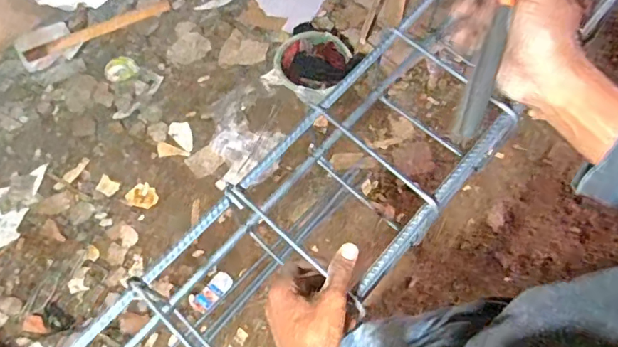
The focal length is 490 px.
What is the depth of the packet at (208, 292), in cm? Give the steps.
Edge pixels: (192, 308), (231, 276)
Actual size ≈ 14.8 cm
Size in pixels = √((231 − 192)² + (308 − 276)²) = 50 px
Distance = focal length × actual size ÷ size in pixels = 490 × 14.8 ÷ 50 = 145.0 cm
